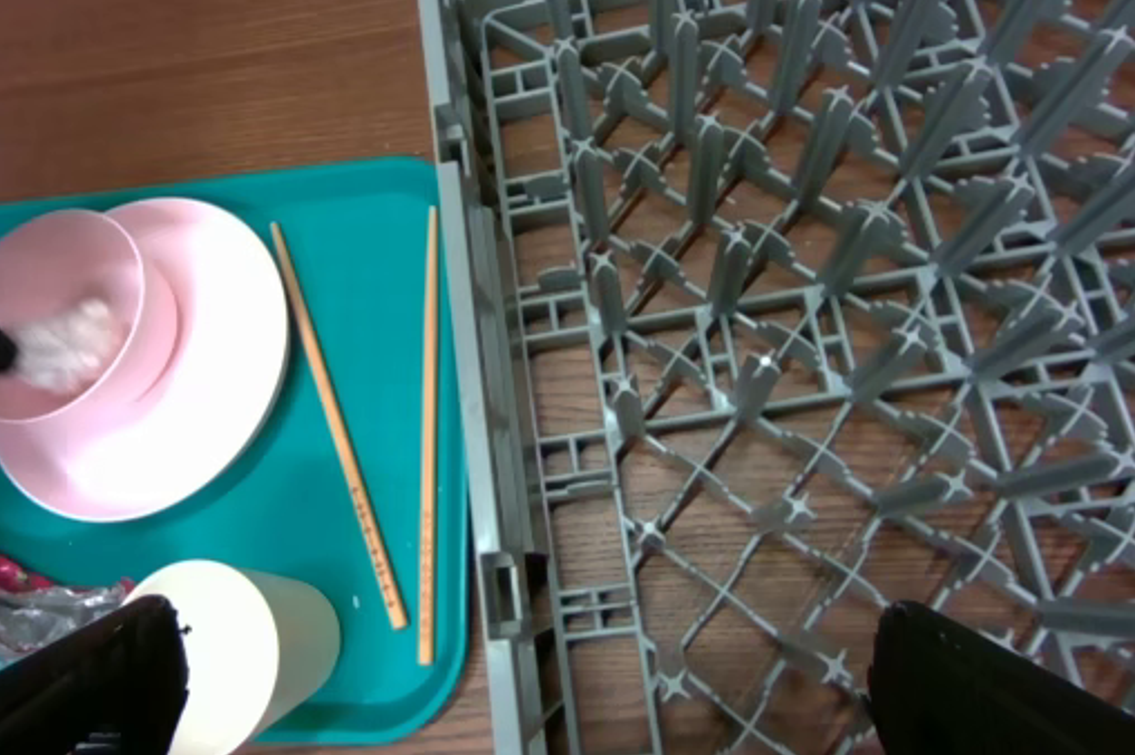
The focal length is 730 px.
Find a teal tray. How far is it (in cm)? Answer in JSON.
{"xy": [266, 521], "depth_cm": 37.8}
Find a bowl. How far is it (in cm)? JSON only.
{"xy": [68, 260], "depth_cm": 40.6}
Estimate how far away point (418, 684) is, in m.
0.34
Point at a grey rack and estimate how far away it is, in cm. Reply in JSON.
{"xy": [1015, 287], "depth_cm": 31.8}
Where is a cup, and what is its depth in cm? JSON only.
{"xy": [255, 619], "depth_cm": 27.6}
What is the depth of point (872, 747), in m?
0.29
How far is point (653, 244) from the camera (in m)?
0.38
